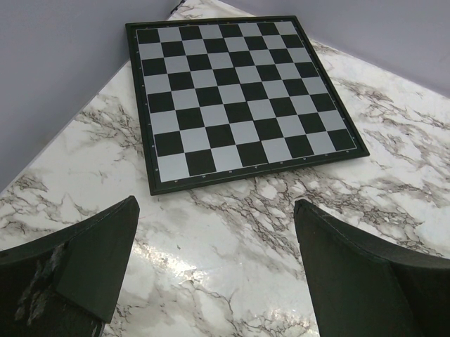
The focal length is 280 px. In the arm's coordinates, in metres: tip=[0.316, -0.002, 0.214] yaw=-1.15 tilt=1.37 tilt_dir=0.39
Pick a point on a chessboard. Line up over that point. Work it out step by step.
Chessboard: pixel (238, 100)
Where the gripper would land: (195, 267)
Offset right in the image ≈ 0.049 m
Offset up in the image ≈ 0.239 m
Image right, in the arm's axes = (cos(yaw), sin(yaw)) = (cos(-1.15), sin(-1.15)) = (0.408, -0.913)
Image up, in the arm's axes = (-sin(yaw), cos(yaw)) = (0.913, 0.408)
Move = offset right · image right + offset up · image up = 0.049 · (0.408, -0.913) + 0.239 · (0.913, 0.408) = (0.238, 0.053) m
Goal = tip + move = (0.316, -0.002) + (0.238, 0.053) = (0.554, 0.051) m
Length of the move = √(0.238² + 0.053²) = 0.244 m
Lined up before moving (within 0.02 m)? 0.244 ≥ 0.02, so no
